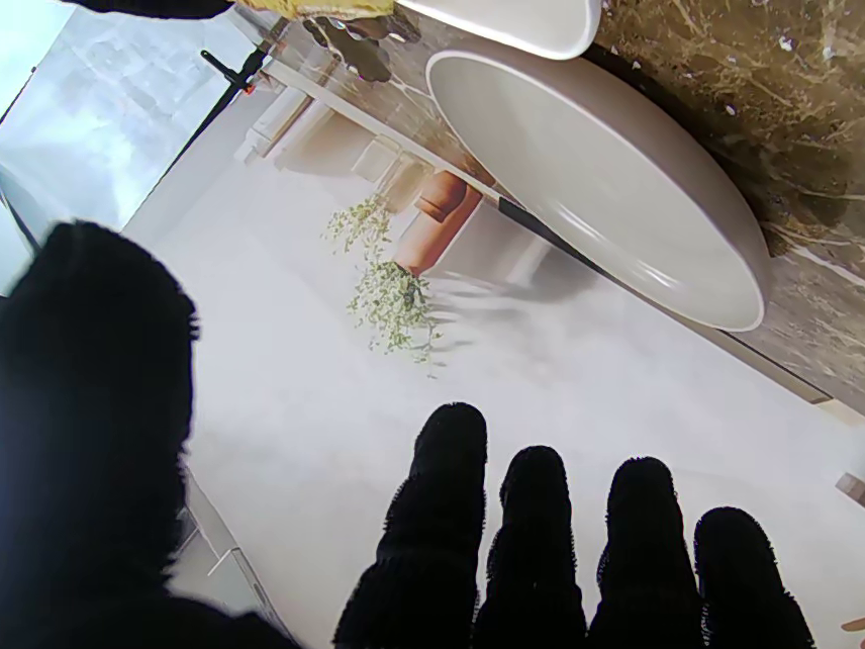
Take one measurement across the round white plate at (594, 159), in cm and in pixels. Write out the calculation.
Real size ≈ 19.5 cm
Edge pixels: (453, 47), (765, 297)
Apparent size = sqrt((765 - 453)^2 + (297 - 47)^2) = 400 px
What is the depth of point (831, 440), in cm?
57.9
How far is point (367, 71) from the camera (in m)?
0.529
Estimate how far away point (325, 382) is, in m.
0.846
